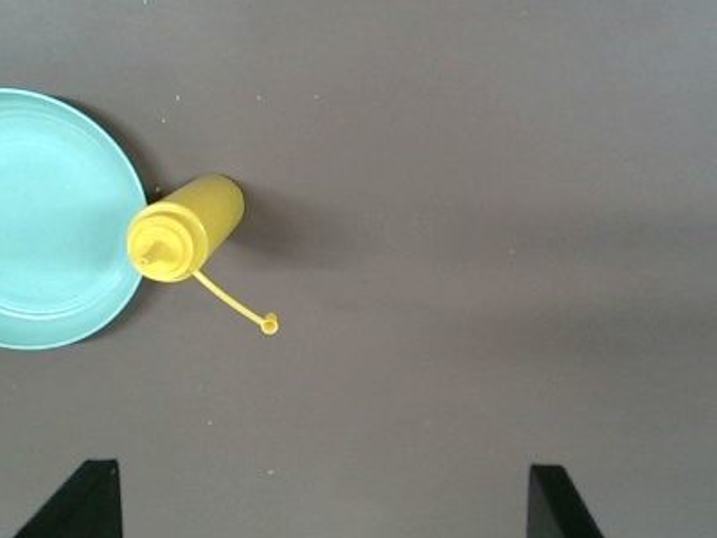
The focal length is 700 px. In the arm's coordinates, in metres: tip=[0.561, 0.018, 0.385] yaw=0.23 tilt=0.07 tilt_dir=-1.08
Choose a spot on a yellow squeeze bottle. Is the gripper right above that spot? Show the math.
Yellow squeeze bottle: at (175, 236)
Spot straight below the gripper: (348, 211)
Error right in the picture ≈ -0.095 m
Error up in the picture ≈ 0.013 m, after correcting for the viewing angle (in raw pixels, the point is below the landing spot)
Picture right, in the arm's axes = (cos(yaw), sin(yaw)) = (cos(0.23), sin(0.23)) = (0.974, 0.228)
Picture up, in the arm's axes = (-sin(yaw), cos(yaw)) = (-0.228, 0.974)
Move = error right · picture right + error up · picture up = -0.095 · (0.974, 0.228) + 0.013 · (-0.228, 0.974) = (-0.095, -0.009) m
Target = tip + move = (0.561, 0.018) + (-0.095, -0.009) = (0.466, 0.009) m
Length of the move = √((-0.095)² + (-0.009)²) = 0.095 m
Lined up (within 0.02 m)? 0.095 ≥ 0.02, so no
